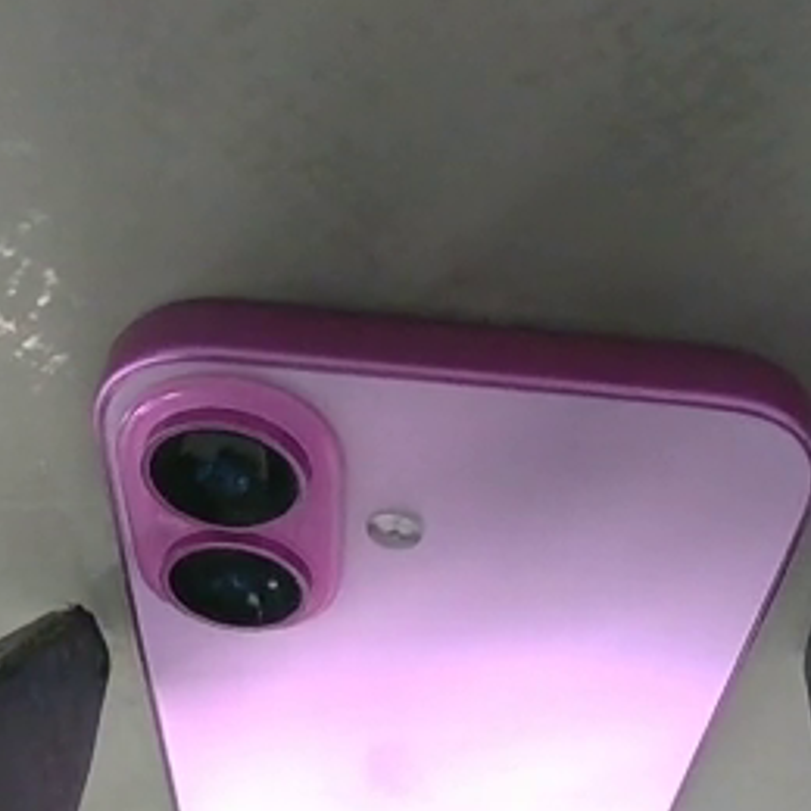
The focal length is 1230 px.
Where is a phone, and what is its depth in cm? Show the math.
Location: (456, 572)
Opposite edges: (134, 616), (730, 673)
Size in the image = sqrt((730 - 134)^2 + (673 - 616)^2) = 599 px
Real size: about 7.0 cm
Distance from the camera = focal length * real size / size in the image = 1230 * 7.0 / 599 = 14.4 cm
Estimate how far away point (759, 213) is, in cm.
10.5
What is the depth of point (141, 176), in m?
0.104
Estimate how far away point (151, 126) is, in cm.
10.1
